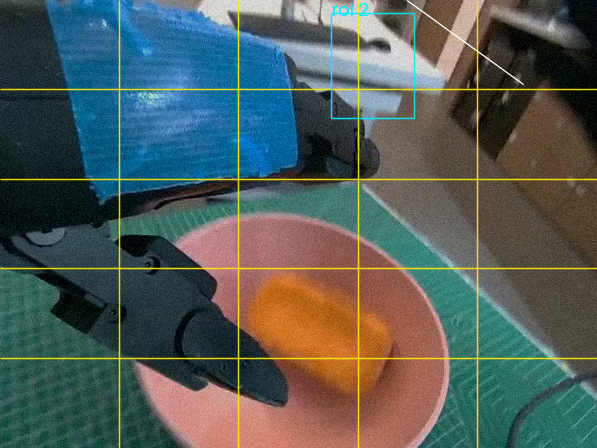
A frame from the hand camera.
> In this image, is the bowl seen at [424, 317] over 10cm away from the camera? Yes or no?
yes
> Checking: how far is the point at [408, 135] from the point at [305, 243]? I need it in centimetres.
288.1cm
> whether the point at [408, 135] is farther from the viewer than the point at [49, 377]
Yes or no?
yes
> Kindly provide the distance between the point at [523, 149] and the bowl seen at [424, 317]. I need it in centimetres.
279.7cm
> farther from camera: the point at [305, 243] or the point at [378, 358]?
the point at [305, 243]
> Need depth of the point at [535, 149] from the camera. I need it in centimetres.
244.9cm
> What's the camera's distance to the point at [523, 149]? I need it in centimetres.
254.7cm
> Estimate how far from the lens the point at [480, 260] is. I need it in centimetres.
182.4cm
